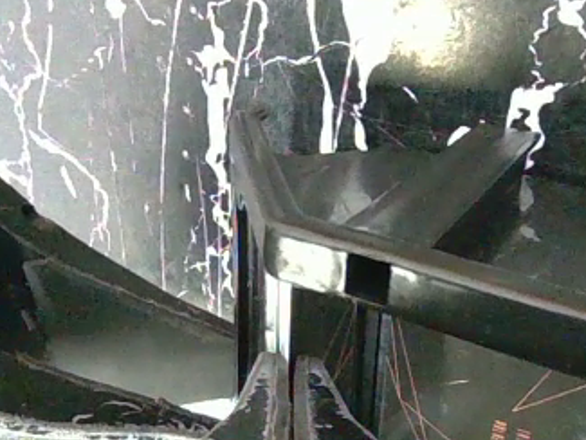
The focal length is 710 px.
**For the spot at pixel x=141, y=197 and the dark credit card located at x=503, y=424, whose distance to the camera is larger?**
the spot at pixel x=141, y=197

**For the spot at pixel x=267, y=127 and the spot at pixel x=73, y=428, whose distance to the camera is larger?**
the spot at pixel x=267, y=127

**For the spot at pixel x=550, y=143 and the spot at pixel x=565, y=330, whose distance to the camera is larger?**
the spot at pixel x=550, y=143

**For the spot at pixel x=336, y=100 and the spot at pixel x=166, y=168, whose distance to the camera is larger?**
the spot at pixel x=166, y=168

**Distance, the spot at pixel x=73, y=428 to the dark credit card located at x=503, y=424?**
approx. 0.111 meters

